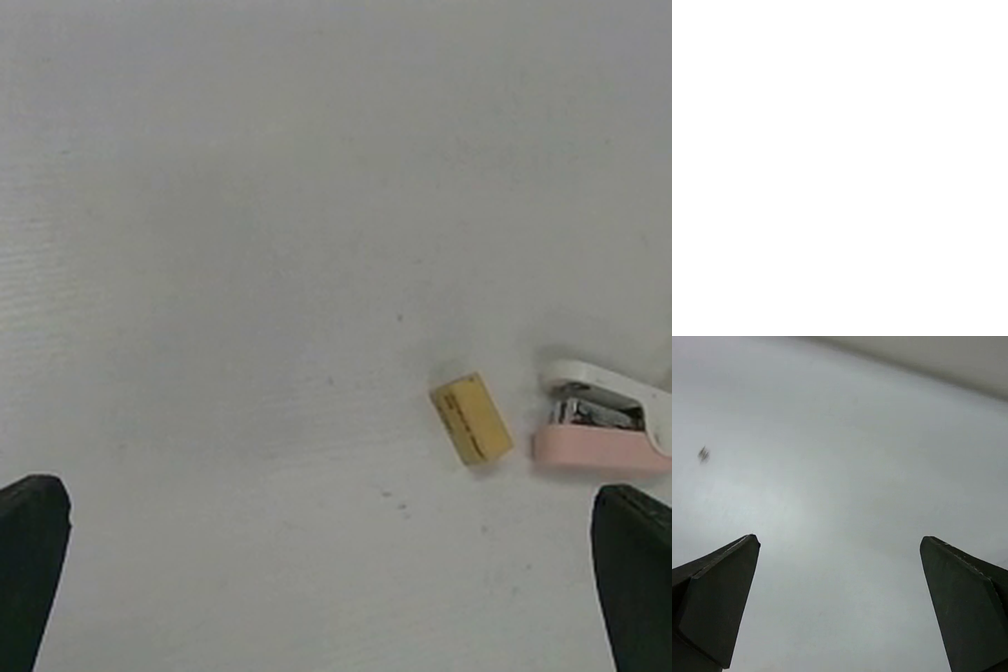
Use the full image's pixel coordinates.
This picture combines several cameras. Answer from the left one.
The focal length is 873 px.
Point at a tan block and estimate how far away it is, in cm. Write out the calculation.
Position in the image: (470, 416)
Opposite edges: (452, 382), (493, 463)
Size in the image = √((493 - 452)² + (463 - 382)²) = 91 px
Real size ≈ 3.4 cm
Depth = focal length × real size / size in the image = 873 × 3.4 / 91 = 32.6 cm
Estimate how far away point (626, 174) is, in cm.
39.1
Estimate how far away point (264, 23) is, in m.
0.339
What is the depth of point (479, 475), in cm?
34.1
